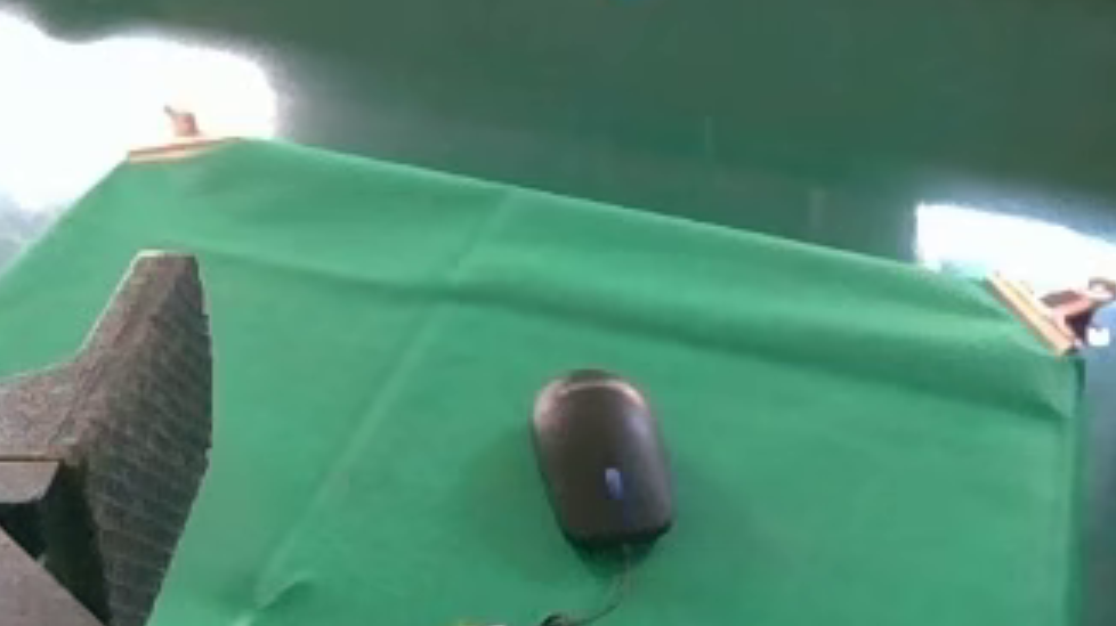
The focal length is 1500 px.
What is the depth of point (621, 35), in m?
2.64
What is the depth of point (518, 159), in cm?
230.3
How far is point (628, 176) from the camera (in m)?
2.27
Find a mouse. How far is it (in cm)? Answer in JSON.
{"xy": [604, 460], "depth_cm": 67.1}
